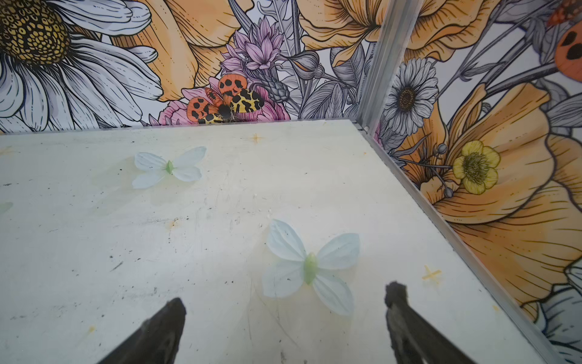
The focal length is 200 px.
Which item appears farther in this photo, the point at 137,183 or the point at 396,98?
the point at 396,98

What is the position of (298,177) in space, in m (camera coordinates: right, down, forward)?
(0.018, -0.017, 0.297)

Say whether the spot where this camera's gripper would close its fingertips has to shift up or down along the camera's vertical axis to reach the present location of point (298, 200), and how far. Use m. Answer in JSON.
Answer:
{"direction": "up", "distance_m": 0.037}

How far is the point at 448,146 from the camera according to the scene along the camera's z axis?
0.297m

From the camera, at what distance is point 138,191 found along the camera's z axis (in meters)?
0.268

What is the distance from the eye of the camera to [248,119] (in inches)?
17.15

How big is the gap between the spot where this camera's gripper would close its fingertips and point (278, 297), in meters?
0.101

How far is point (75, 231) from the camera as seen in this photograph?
223mm

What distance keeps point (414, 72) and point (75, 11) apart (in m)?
0.509

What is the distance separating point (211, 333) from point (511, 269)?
0.333 meters

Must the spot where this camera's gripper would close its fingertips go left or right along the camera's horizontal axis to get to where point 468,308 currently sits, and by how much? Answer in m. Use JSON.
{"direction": "right", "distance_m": 0.170}

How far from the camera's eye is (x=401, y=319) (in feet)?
0.262

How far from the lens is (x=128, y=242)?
8.55 inches

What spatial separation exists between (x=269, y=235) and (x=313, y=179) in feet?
0.355

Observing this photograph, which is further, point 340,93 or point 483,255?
point 340,93

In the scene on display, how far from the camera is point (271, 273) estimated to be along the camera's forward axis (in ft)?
0.660

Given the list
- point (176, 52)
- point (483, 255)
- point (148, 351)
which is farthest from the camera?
point (176, 52)

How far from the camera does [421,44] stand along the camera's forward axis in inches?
12.57

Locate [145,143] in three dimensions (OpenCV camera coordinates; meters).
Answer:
(-0.232, -0.073, 0.336)

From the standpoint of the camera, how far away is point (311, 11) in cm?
33.1

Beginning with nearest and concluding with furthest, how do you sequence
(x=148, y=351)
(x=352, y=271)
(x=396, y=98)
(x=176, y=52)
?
1. (x=148, y=351)
2. (x=352, y=271)
3. (x=176, y=52)
4. (x=396, y=98)

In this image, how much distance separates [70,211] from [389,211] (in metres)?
0.390

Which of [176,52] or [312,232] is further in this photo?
[176,52]

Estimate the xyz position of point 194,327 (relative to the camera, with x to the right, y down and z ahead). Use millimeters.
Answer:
(-75, 105, 168)

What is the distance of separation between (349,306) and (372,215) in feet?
0.365

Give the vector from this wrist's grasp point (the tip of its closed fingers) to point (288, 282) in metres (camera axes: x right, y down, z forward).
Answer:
(0.003, 0.032, 0.102)

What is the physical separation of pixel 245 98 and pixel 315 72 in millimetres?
144
